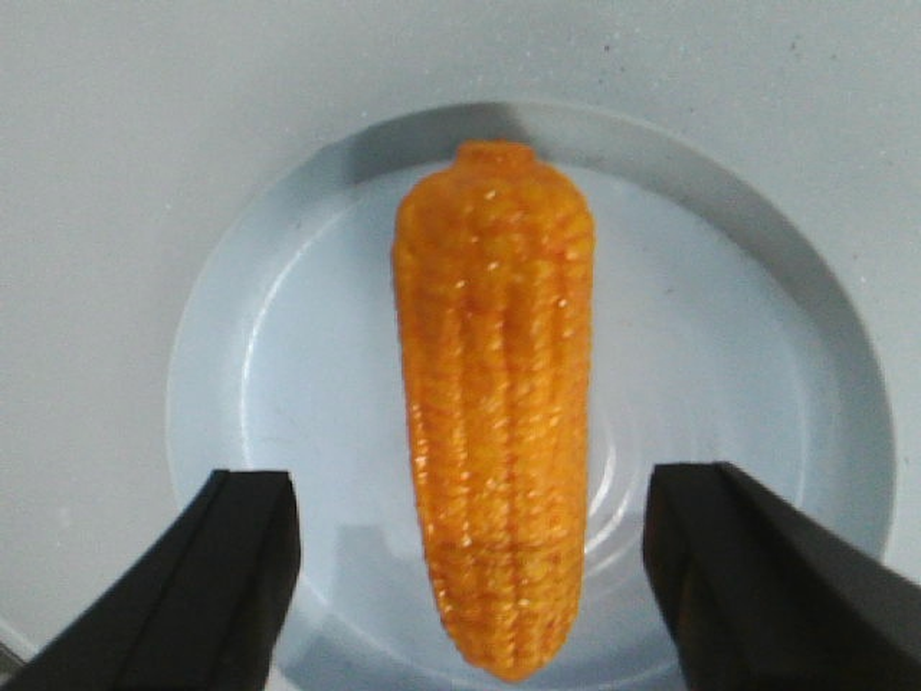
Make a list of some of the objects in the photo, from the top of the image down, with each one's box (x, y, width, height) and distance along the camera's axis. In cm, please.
- light blue plate: [168, 104, 726, 587], 18.0 cm
- orange toy corn: [393, 141, 201, 540], 14.1 cm

